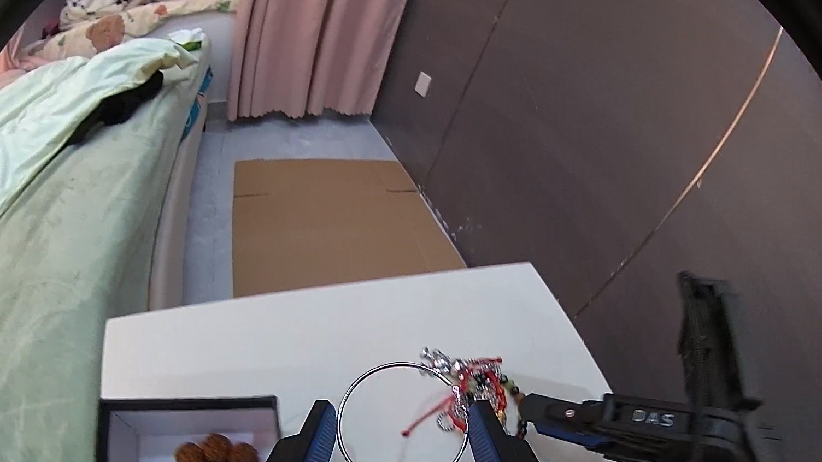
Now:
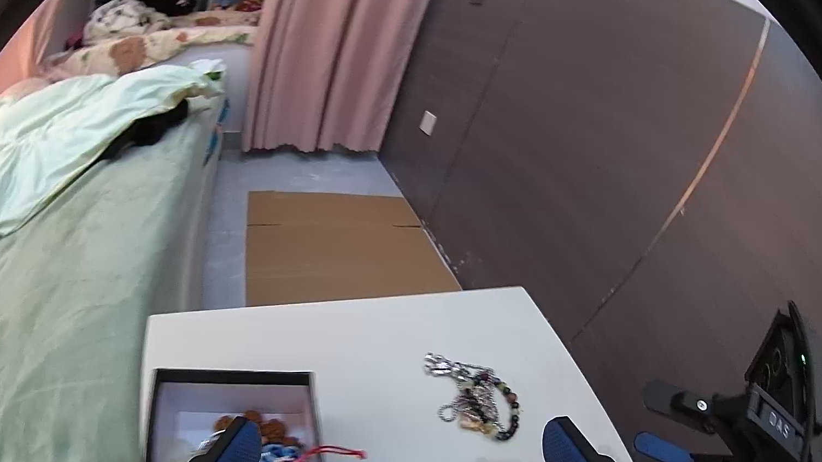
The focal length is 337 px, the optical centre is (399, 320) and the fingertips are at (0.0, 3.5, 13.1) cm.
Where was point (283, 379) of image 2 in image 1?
[244, 403]
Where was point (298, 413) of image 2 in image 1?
[270, 435]
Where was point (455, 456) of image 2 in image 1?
out of view
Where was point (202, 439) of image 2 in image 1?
out of view
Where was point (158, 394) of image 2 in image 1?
[108, 425]
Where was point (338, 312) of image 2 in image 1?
[324, 304]
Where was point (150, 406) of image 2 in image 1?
[97, 445]
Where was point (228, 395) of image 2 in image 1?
[187, 420]
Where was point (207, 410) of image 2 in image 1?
[171, 433]
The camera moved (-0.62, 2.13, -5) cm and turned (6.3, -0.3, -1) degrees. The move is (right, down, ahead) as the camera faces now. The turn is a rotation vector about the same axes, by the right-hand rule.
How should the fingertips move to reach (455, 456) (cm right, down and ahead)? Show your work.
In image 1: out of view, so can't triangulate
Estimated depth ≈ 25.8 cm
Right of the camera ≈ 4.6 cm
Down from the camera ≈ 11.1 cm
Offset = (right, down, depth) - fingertips = (4.6, 11.1, 25.8) - (0.0, 3.5, 13.1) = (4.6, 7.6, 12.7) cm
Is that point where the fingertips would close? no
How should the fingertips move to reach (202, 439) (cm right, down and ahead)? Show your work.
In image 1: out of view, so can't triangulate
Estimated depth ≈ 20.0 cm
Right of the camera ≈ -14.1 cm
Down from the camera ≈ 8.5 cm
Offset = (right, down, depth) - fingertips = (-14.1, 8.5, 20.0) - (0.0, 3.5, 13.1) = (-14.1, 5.0, 6.9) cm
Is that point where the fingertips would close? no
